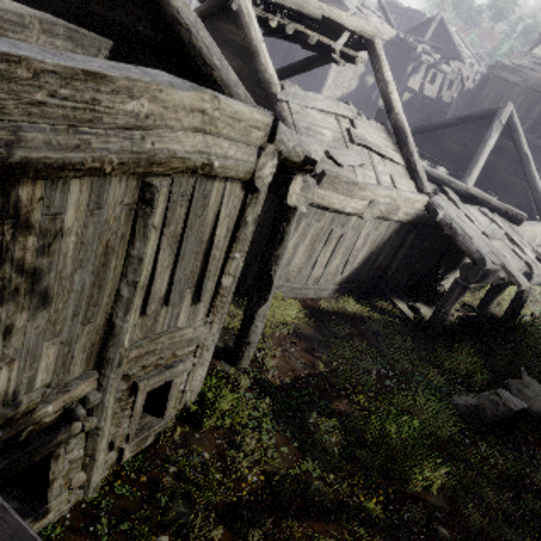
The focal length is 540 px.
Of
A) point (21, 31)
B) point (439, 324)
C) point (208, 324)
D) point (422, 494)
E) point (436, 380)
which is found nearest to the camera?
point (21, 31)

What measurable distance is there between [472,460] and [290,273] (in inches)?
233

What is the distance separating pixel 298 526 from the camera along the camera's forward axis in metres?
7.57

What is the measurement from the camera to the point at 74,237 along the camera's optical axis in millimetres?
4505

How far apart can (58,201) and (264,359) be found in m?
7.39

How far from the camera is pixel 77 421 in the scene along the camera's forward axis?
561cm

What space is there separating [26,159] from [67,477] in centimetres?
408

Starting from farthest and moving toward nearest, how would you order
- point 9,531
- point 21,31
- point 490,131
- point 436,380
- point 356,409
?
point 490,131, point 436,380, point 356,409, point 21,31, point 9,531

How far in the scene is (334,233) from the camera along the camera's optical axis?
13.9m

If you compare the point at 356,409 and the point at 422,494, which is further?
the point at 356,409

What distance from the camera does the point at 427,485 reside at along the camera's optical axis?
31.2ft

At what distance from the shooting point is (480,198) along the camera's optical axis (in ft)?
60.6

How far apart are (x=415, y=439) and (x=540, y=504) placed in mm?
2465

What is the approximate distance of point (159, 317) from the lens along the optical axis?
6555 mm

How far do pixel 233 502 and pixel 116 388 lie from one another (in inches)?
106

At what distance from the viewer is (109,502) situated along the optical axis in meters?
6.66

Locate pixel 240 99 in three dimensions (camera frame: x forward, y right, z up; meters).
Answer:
(6.79, -0.38, 2.04)

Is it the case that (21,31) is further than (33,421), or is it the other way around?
(21,31)

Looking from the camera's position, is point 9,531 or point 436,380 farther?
point 436,380

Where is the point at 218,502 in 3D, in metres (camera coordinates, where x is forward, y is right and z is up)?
(7.40, -0.74, -3.30)

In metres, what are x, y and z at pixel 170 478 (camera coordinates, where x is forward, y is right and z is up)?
(7.43, -1.43, -2.98)

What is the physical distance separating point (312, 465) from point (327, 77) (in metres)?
34.5

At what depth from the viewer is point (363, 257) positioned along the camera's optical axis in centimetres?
1539
